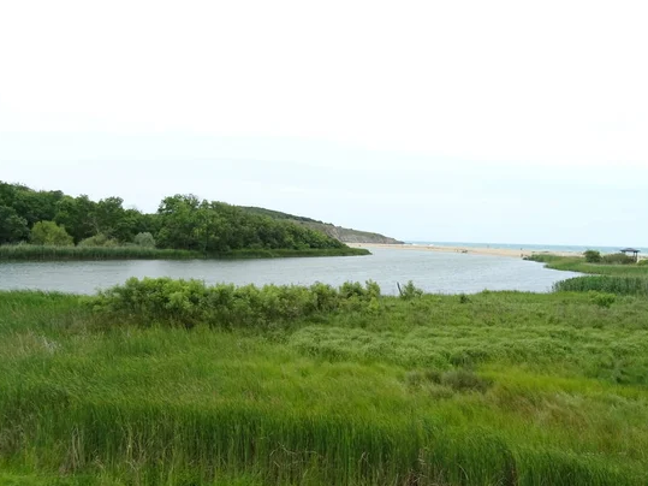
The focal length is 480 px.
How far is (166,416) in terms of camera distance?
5.24 meters

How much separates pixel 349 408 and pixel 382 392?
95 centimetres

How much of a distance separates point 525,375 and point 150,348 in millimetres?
6653

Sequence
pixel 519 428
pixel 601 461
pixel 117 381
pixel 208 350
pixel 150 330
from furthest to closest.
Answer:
pixel 150 330 → pixel 208 350 → pixel 117 381 → pixel 519 428 → pixel 601 461

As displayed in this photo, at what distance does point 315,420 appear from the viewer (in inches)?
201

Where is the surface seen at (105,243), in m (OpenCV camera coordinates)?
(-29.50, 0.11, 64.77)

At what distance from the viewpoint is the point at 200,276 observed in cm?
3999

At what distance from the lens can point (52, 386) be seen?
19.5 ft

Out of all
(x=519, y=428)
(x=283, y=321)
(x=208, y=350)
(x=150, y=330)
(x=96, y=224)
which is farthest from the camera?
(x=96, y=224)

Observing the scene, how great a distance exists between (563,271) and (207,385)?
191ft

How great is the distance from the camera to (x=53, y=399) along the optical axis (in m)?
5.76

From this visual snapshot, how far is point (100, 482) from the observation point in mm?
4311

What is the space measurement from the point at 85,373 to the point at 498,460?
18.4ft

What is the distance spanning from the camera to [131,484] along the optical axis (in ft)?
14.6

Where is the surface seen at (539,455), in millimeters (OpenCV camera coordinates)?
(2004, 1979, 4463)

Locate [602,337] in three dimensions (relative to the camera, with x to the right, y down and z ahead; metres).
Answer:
(6.63, 2.25, 11.42)

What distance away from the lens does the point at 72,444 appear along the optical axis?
4796mm

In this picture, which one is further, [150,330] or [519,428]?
[150,330]

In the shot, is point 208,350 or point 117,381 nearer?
point 117,381

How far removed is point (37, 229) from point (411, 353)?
67.4m

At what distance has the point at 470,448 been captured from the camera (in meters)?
4.73

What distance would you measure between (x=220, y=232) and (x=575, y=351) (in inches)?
2829
